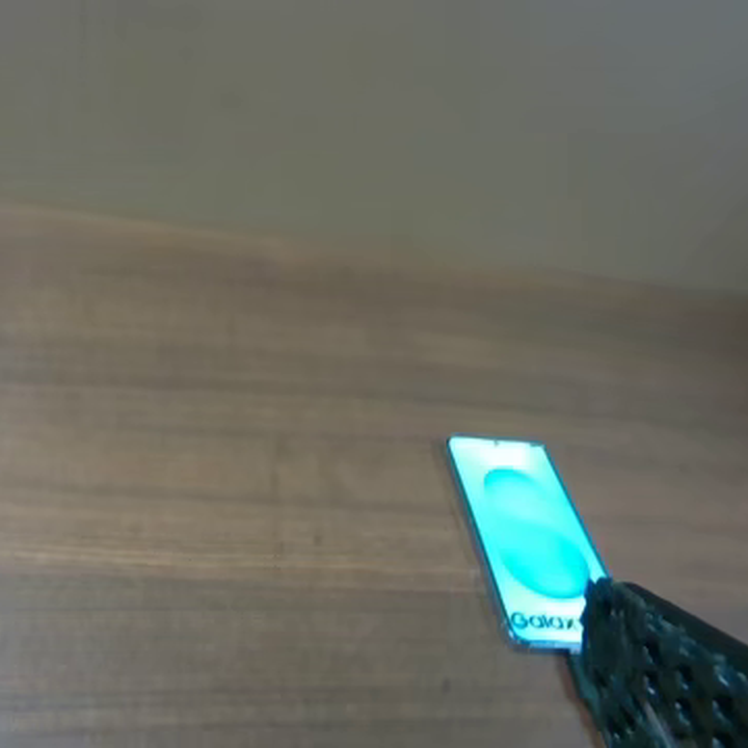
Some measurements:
[request] How far left or right of the fingertips is the phone in inches? Roughly is fine. Leave out the unit. Use signs: + is right.
[reply] 6
[request] What is the forward (approach-axis) distance from the jaw tips to the phone in inches? Roughly is fine. Leave out the unit.
[reply] 9
